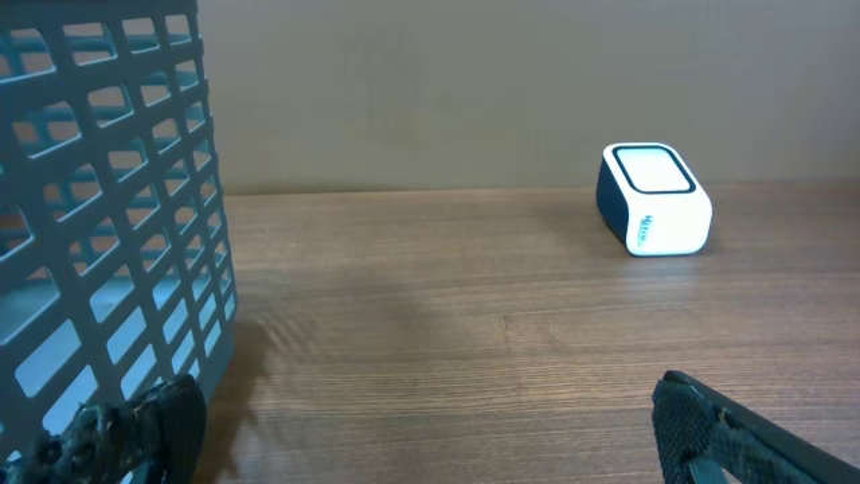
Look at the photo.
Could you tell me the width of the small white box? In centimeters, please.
11.6 cm
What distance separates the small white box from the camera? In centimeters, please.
43.9 cm
